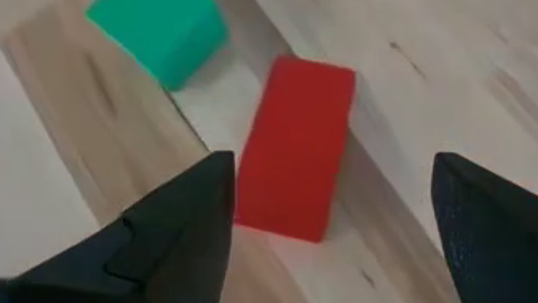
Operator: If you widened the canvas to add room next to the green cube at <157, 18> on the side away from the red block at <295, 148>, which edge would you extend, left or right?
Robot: left
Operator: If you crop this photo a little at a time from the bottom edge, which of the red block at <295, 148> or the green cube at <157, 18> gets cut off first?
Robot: the red block
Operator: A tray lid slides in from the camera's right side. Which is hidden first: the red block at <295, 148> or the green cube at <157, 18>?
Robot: the red block
